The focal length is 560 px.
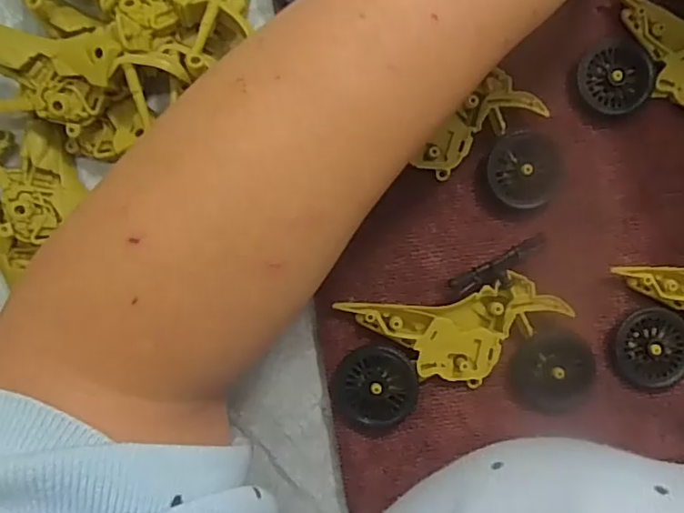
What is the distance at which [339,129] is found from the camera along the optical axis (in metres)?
0.159

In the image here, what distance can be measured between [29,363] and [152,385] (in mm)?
34

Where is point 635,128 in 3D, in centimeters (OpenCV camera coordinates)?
(14.3, -6.2, 27.5)

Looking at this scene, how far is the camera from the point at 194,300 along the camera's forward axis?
15.5cm

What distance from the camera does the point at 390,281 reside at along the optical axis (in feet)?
0.879

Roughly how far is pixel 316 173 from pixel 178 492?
9.5 centimetres

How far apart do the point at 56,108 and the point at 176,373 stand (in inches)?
5.95

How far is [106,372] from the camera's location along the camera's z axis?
149 mm

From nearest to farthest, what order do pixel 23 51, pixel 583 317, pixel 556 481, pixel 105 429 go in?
pixel 105 429 → pixel 556 481 → pixel 23 51 → pixel 583 317

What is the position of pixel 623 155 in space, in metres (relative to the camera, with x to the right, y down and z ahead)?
(0.137, -0.049, 0.275)

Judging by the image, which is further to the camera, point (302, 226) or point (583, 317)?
point (583, 317)

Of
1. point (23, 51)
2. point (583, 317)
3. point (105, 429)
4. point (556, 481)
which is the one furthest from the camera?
point (583, 317)

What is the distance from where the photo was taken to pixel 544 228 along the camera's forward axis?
0.273m

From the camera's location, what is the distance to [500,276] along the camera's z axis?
25.9cm

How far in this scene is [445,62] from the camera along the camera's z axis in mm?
169

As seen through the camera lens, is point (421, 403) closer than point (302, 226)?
No

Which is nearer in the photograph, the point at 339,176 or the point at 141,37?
the point at 339,176

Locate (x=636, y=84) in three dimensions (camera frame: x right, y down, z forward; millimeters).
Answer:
(141, -83, 270)

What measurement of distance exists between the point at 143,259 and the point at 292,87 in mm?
63

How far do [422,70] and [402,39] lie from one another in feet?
0.035

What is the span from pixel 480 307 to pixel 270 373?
10.5cm

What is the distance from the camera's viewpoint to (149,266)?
0.497 feet

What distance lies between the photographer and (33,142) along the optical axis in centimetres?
25.5
